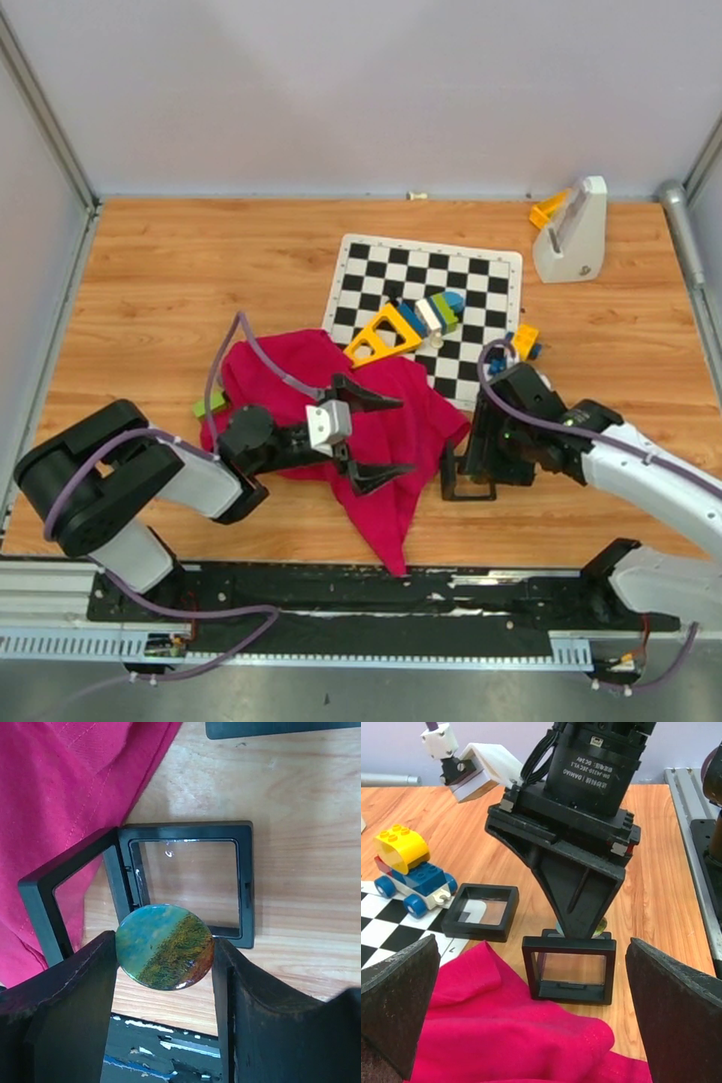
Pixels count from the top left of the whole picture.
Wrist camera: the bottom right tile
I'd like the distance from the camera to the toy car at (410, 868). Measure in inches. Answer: 14.0
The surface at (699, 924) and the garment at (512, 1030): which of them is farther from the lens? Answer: surface at (699, 924)
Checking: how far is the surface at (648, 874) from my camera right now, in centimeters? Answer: 40.4
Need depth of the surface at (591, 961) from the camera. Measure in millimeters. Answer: 314
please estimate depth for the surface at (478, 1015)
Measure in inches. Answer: 10.7
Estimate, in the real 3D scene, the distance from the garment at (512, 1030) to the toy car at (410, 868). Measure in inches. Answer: 8.7
